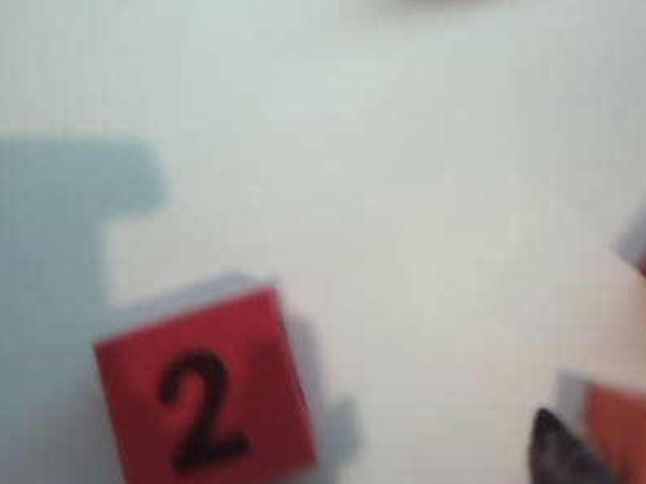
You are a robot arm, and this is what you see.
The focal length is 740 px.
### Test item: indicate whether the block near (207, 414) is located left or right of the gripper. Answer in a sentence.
Relative to my fingers, the block near (207, 414) is on my left.

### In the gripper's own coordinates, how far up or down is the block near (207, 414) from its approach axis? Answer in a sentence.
The gripper's vertical error to the block near (207, 414), expressed in its own frame, is 8.8 cm down.

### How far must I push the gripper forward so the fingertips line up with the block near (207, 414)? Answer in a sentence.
Along the gripper's pointing direction, the block near (207, 414) lies ahead of the fingertips by 7.8 cm.

